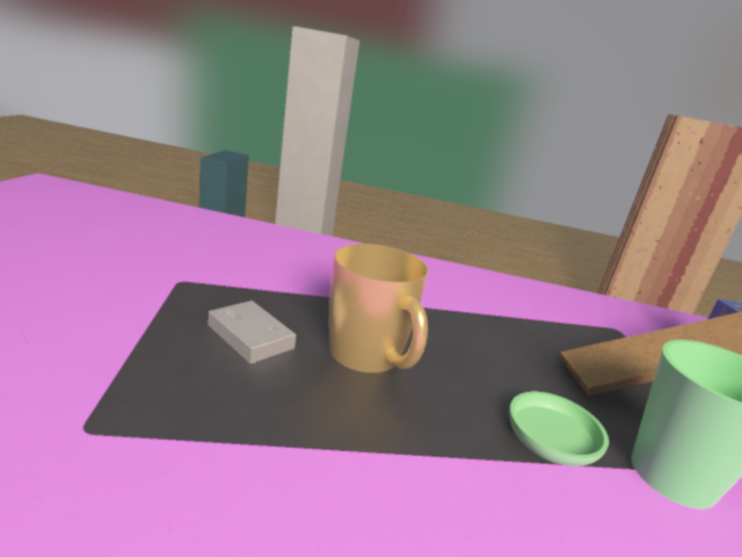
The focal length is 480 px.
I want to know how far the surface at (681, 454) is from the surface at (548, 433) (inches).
3.1 inches.
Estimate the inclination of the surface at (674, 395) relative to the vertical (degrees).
7 degrees.
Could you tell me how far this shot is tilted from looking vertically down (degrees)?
66 degrees.
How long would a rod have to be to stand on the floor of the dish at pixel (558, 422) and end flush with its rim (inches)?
0.4 inches.
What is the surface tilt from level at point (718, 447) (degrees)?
82 degrees.
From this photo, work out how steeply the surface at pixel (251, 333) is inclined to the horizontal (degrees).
0 degrees.
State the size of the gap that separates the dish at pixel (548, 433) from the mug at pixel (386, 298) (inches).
2.9 inches.
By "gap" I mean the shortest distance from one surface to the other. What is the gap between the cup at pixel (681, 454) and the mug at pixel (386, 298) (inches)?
5.8 inches.
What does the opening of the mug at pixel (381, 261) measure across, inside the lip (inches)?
2.8 inches.
